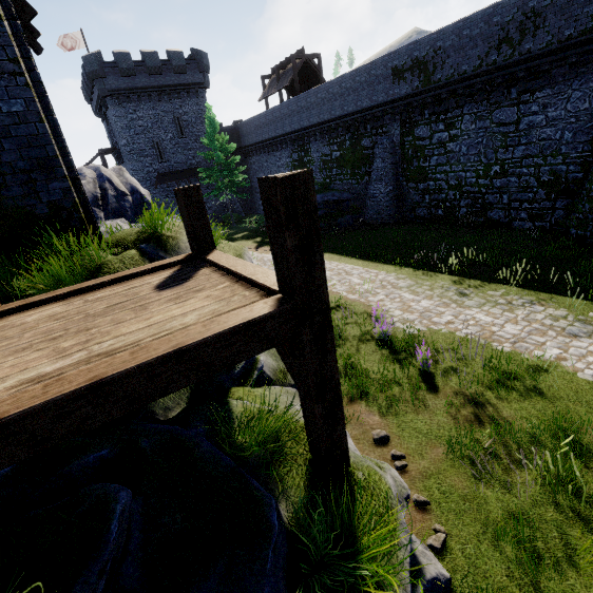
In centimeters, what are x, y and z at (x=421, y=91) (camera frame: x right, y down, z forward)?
(729, -1199, 2047)

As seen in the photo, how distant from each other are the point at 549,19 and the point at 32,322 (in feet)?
69.4

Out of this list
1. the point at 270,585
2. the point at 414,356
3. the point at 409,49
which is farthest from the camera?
the point at 409,49

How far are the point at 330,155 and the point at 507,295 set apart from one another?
22.4 meters

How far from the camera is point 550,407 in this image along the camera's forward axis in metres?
6.54

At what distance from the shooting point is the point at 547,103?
16210 mm

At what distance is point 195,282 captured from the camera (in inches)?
167

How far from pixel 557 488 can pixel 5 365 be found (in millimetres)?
7018

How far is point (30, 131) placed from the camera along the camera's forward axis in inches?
233

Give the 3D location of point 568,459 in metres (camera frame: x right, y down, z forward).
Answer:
(4.36, 2.63, 5.50)

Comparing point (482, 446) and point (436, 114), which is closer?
point (482, 446)

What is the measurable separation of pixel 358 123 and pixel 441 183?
27.7ft

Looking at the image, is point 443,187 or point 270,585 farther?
point 443,187

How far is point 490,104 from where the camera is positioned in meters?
18.2

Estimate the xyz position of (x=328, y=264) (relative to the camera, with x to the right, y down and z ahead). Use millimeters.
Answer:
(1633, -1635, 17570)

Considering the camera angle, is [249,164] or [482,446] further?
[249,164]

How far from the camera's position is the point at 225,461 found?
10.7ft

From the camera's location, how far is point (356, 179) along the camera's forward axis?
28.0 meters

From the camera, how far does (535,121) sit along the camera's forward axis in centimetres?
1679

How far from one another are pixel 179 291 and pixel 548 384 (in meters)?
7.53

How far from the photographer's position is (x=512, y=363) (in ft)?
25.2

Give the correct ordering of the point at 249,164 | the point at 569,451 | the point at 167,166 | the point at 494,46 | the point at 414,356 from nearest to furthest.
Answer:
1. the point at 569,451
2. the point at 414,356
3. the point at 494,46
4. the point at 167,166
5. the point at 249,164

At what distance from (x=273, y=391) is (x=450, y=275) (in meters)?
10.4
